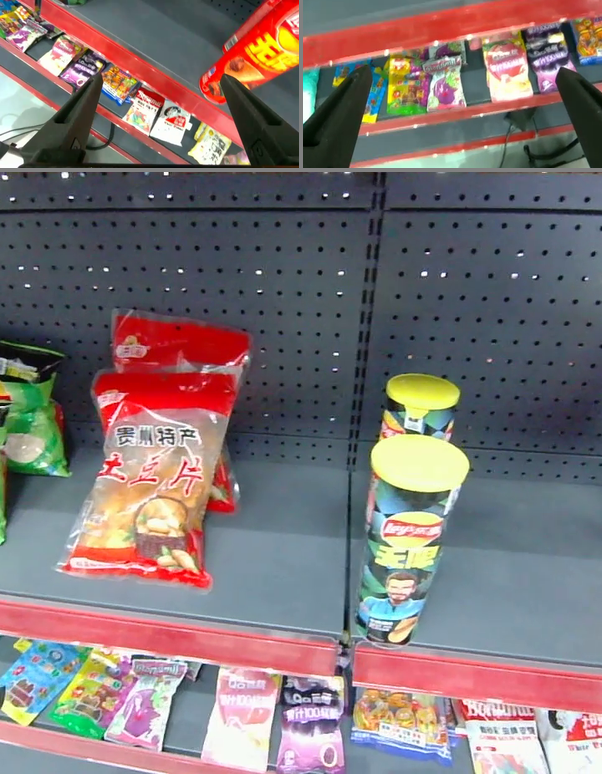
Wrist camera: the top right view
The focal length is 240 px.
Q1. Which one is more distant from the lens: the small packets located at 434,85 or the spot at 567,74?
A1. The small packets located at 434,85

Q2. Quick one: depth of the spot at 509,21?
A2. 10.9 inches

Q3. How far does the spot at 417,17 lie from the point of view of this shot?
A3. 10.3 inches

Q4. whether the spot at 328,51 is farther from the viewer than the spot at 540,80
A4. No

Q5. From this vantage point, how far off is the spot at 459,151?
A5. 41.4 inches

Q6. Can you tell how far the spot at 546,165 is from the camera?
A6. 41.3 inches

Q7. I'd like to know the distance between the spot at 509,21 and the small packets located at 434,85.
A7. 15.8 inches

